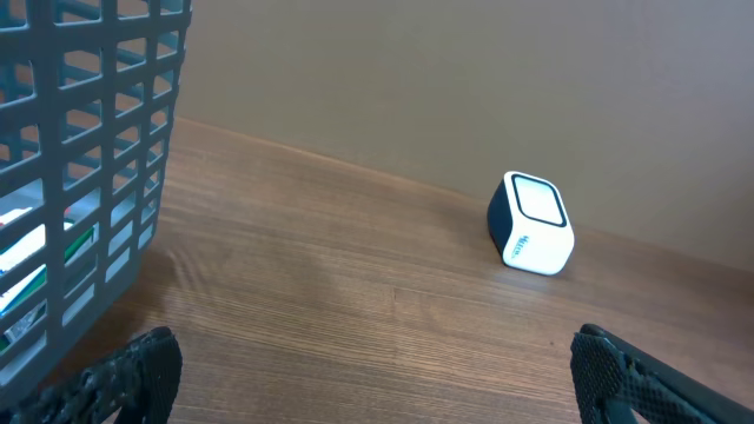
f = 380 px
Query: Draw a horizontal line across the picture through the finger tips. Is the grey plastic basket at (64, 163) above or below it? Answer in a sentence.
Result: In the picture, the grey plastic basket at (64, 163) is above the finger tips.
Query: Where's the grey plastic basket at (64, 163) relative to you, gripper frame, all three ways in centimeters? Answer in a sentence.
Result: The end effector reaches the grey plastic basket at (64, 163) with its fingertips after moving 13 centimetres to the left, 2 centimetres up and 8 centimetres forward.
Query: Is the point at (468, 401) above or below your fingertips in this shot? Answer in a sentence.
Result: In the shot, the point at (468, 401) is below the fingertips.
